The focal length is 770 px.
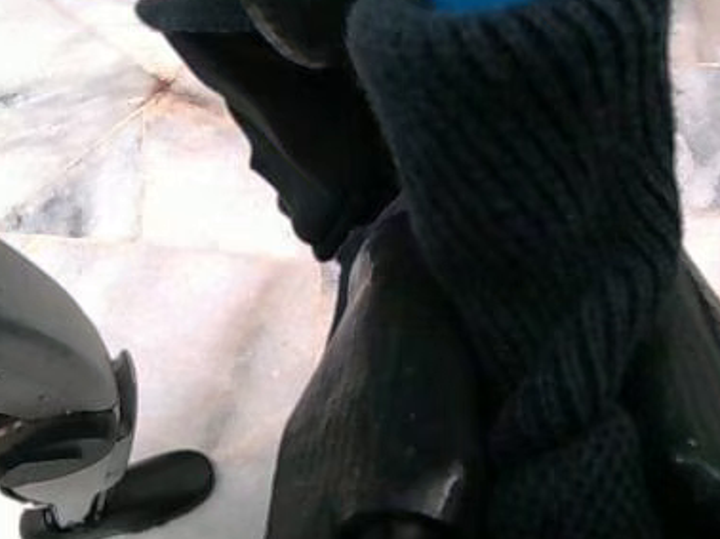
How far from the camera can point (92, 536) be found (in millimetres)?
764

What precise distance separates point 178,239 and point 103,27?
0.365 m

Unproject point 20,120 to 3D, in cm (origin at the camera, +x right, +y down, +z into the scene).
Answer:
(-43.2, -18.9, 103.9)

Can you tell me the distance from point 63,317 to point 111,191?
23.43 inches

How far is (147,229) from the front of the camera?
0.955 m

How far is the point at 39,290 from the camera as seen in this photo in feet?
1.316

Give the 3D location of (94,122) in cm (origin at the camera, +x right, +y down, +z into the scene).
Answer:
(-33.8, -18.7, 103.4)

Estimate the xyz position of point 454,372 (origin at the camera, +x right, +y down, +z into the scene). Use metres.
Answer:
(0.008, 0.008, 0.061)

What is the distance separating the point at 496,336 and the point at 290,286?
0.869 m

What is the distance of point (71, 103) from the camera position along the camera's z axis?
1050 mm

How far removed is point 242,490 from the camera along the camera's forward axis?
800 millimetres

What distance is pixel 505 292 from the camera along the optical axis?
59 millimetres

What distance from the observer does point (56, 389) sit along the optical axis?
1.408ft

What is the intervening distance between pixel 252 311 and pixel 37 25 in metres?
0.542

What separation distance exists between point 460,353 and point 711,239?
3.183ft

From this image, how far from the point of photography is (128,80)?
1.068 metres

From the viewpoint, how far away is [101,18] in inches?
44.20

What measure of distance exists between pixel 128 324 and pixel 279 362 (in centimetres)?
17.6
